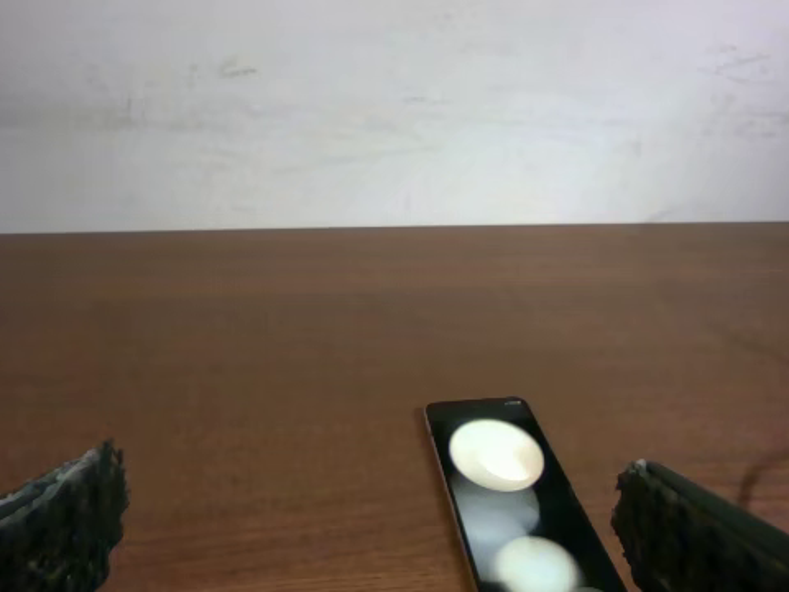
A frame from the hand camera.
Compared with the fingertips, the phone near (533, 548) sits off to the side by 7.8 cm right.
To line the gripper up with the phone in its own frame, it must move 16.3 cm down.
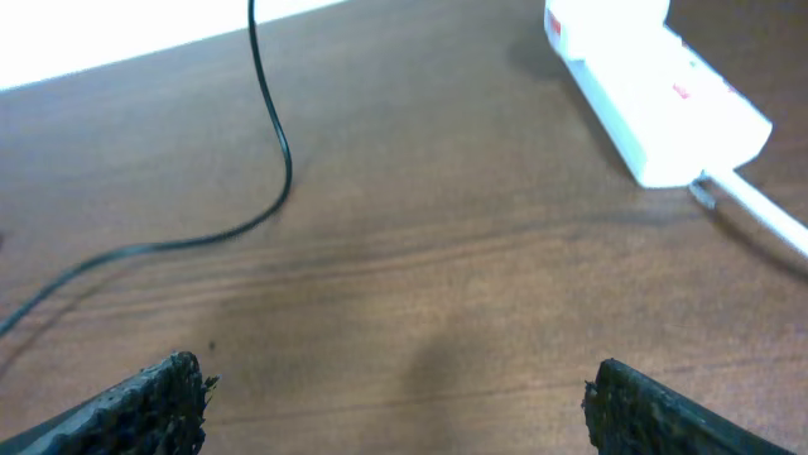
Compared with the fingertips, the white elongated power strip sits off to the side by 15.0 cm right.
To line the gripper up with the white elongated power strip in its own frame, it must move 2.8 cm up.
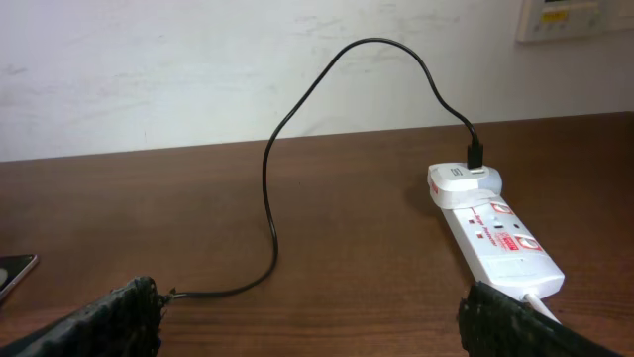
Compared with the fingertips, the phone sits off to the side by 34.9 cm left.
